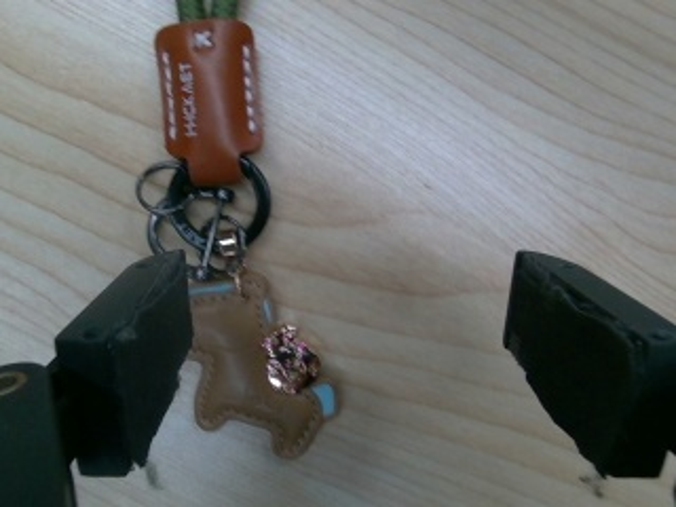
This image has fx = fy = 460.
For the log: distance between the point at (594, 269) and the brown leather charm at (260, 381)? around 10.1 cm
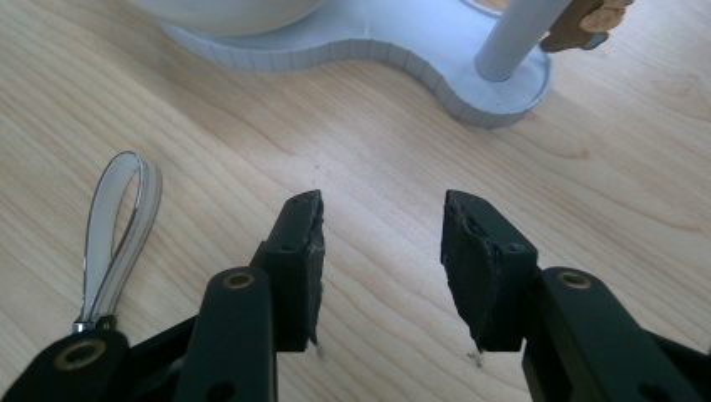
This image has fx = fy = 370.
For the log: distance between the point at (138, 242) and the stand at (468, 82)? around 17.6 cm
